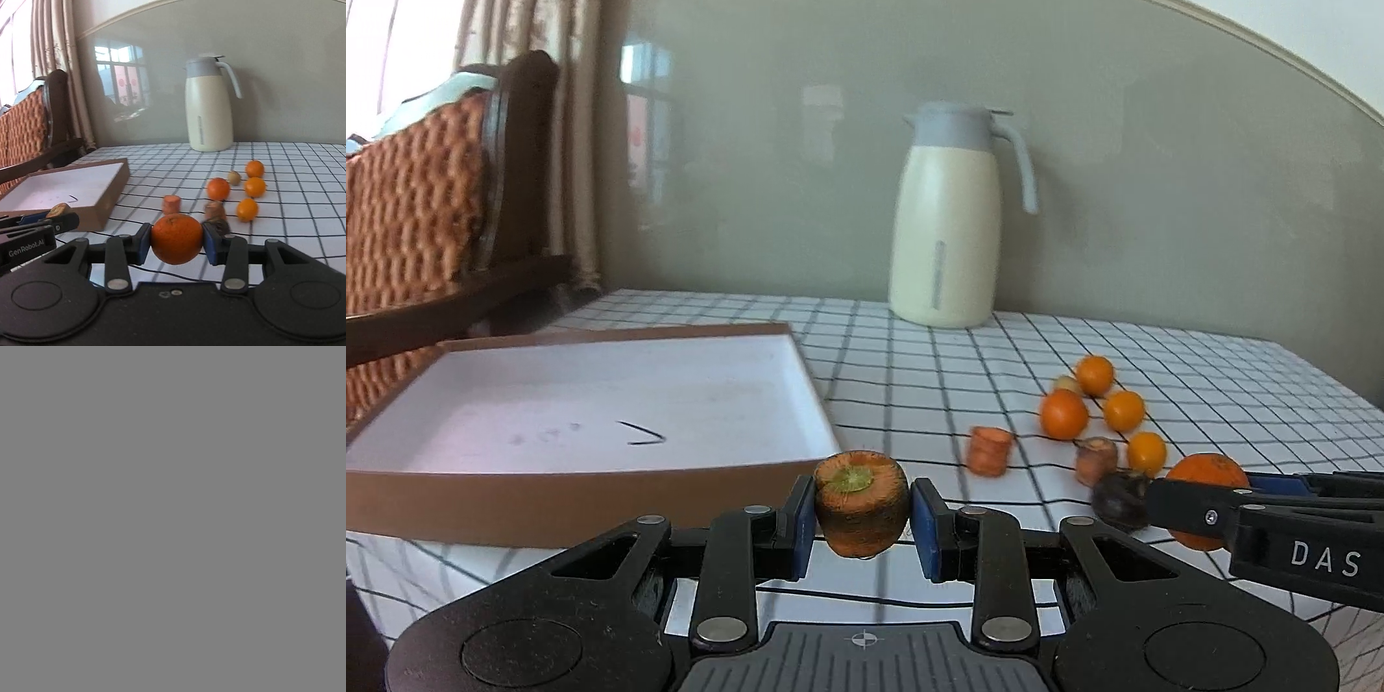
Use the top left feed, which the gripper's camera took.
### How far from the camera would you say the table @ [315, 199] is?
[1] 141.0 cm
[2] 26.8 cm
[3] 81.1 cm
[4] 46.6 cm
2

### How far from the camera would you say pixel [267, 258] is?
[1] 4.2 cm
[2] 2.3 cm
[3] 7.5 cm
3

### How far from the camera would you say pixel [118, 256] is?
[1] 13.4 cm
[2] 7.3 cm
2

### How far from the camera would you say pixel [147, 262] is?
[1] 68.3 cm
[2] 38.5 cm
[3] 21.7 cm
3

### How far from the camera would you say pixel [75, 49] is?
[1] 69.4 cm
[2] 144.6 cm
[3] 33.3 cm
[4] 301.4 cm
1

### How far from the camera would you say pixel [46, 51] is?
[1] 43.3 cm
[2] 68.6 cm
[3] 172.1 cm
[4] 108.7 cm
2

